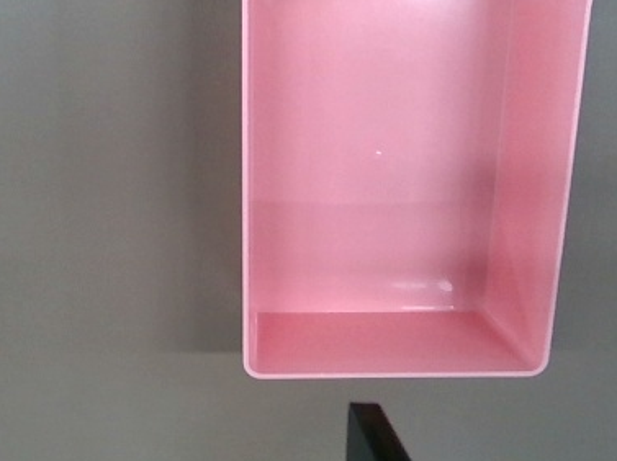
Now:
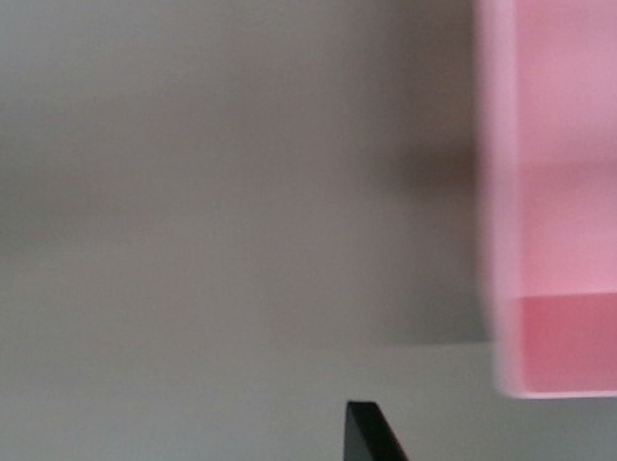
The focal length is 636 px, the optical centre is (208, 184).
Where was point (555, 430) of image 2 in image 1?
[301, 438]
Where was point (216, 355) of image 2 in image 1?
[19, 354]
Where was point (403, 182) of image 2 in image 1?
[187, 208]
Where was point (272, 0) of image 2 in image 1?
[96, 49]
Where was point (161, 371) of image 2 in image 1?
out of view
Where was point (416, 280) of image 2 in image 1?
[194, 294]
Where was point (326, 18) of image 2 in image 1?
[136, 69]
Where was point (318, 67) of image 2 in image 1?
[127, 107]
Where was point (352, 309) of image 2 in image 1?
[141, 317]
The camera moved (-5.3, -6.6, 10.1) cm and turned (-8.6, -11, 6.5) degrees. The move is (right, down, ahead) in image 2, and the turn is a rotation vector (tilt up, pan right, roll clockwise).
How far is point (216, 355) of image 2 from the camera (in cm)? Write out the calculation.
Match in image 1: (19, 354)
Lens distortion: small
With the camera's turn undone = (19, 354) rotated by (8.6, 11, -6.5) degrees = (163, 263)
Parallax in y = 263 − 355 = -92 px
Pixels from centre = 263 − 184 = 79 px
Depth = (focal length × move down − pixels from centre × move ahead) ÷ parallax = (636 × (-6.6) − 79 × 10.1) ÷ (-92) = (-4197.6 − 797.9) ÷ (-92) = -4995.5 ÷ (-92) = 54.3 cm
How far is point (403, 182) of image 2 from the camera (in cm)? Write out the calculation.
Match in image 1: (187, 208)
Lens distortion: small
With the camera's turn undone = (187, 208) rotated by (8.6, 11, -6.5) degrees = (308, 107)
Parallax in x = 308 − 403 = -95 px
Pixels from centre = 308 − 208 = 100 px
Depth = (focal length × move right − pixels from centre × move ahead) ÷ parallax = (636 × (-5.3) − 100 × 10.1) ÷ (-95) = (-3370.8 − 1010) ÷ (-95) = -4380.8 ÷ (-95) = 46.1 cm
